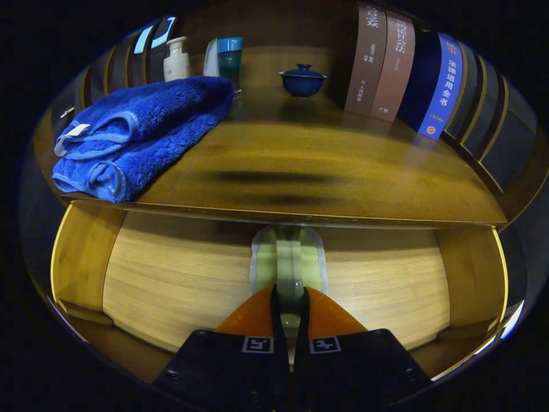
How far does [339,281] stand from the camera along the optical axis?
17.6 centimetres

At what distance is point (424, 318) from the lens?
5.04 inches

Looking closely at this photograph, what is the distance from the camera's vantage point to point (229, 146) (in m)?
0.140

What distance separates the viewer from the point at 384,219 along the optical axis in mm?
92

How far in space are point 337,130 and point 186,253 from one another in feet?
0.743

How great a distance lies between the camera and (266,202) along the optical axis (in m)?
0.101

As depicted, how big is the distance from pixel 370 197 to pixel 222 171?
0.096 metres

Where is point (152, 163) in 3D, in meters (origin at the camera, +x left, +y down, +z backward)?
(0.083, -0.033, -0.104)

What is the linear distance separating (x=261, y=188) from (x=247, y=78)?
1.167 ft

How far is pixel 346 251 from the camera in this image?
0.651 feet

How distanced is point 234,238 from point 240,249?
0.70 inches

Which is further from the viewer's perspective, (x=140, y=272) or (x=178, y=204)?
(x=140, y=272)

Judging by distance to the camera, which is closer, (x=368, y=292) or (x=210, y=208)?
(x=210, y=208)

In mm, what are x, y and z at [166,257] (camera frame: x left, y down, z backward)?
(135, 69, -195)

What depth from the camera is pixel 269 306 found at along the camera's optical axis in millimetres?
97

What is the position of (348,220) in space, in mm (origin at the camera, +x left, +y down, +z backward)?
(-40, 8, -95)

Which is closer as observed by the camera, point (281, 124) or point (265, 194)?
point (265, 194)

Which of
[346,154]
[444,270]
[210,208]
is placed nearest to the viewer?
[210,208]

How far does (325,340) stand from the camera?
0.186 ft

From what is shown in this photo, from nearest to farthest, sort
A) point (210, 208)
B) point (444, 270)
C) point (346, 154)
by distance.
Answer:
point (210, 208) → point (346, 154) → point (444, 270)

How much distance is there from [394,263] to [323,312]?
0.504 ft

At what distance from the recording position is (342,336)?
0.187ft
